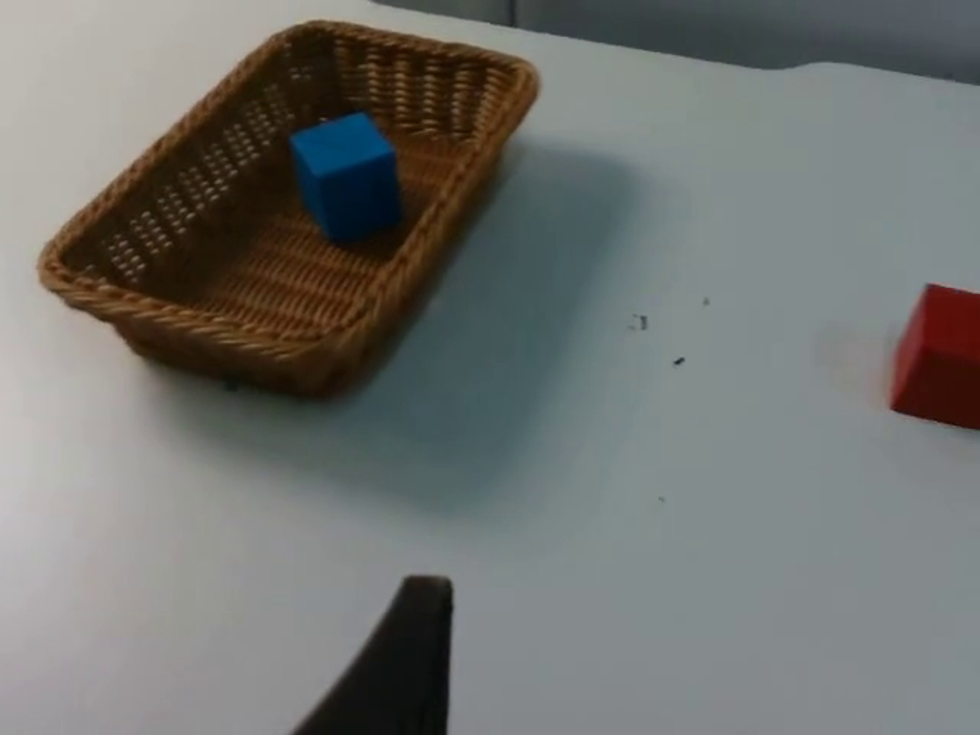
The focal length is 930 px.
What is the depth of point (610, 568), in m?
0.433
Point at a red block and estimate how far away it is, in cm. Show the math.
Pixel: (937, 352)
Edges: (934, 284), (934, 420)
Size in pixels = 420 − 284 = 136 px
Physical size ≈ 7.0 cm
Depth = focal length × physical size ÷ size in pixels = 930 × 7.0 ÷ 136 = 47.9 cm
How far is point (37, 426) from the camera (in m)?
0.502
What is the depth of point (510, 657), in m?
0.406
